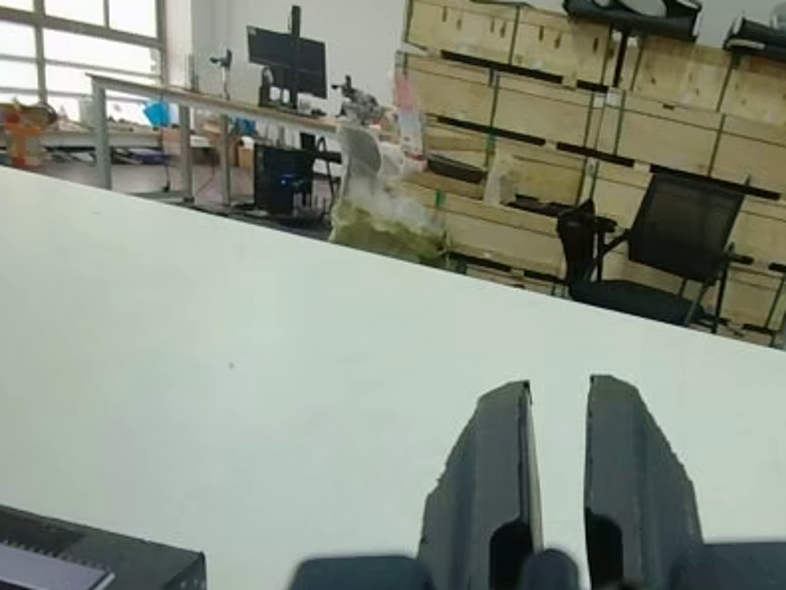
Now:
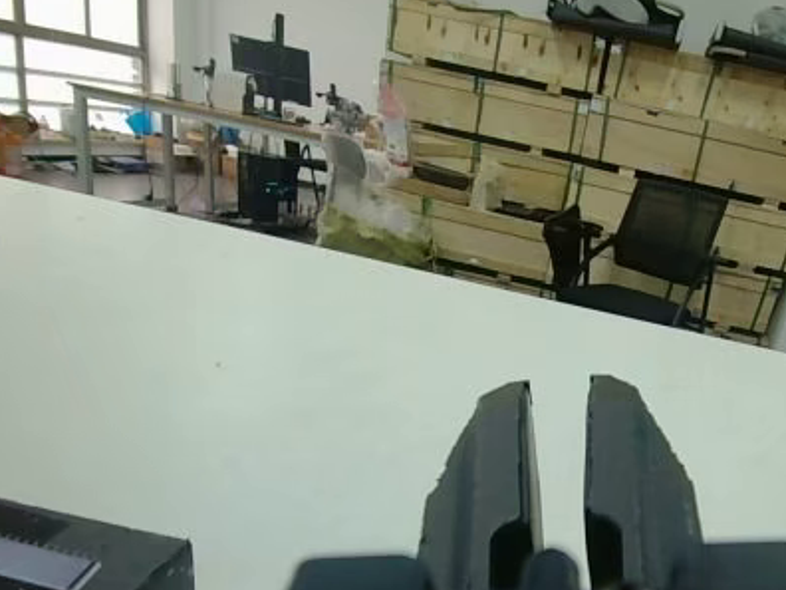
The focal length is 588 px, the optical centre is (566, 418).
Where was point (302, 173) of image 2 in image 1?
[317, 166]
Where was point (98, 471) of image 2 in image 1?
[111, 475]
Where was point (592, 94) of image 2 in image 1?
[608, 87]
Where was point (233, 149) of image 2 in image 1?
[249, 141]
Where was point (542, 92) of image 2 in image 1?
[558, 85]
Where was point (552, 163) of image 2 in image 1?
[567, 157]
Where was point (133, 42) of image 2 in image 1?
[152, 33]
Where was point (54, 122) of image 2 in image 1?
[73, 112]
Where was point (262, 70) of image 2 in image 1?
[279, 62]
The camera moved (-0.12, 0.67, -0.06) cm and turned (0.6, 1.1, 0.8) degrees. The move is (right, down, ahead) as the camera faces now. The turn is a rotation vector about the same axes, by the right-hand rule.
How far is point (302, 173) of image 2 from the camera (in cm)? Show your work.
In image 1: (317, 166)
Lens distortion: small
With the camera's turn undone = (317, 166) rotated by (-0.6, -1.1, -0.8) degrees = (301, 175)
Shift in y = 175 - 173 = 2 px, too small to triangulate
Estimated depth ~ 335.3 cm
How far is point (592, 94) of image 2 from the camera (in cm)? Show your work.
In image 1: (608, 87)
Lens distortion: small
With the camera's turn undone = (608, 87) rotated by (-0.6, -1.1, -0.8) degrees = (592, 95)
Shift in y = 95 - 94 = 1 px, too small to triangulate
Estimated depth ~ 241.1 cm
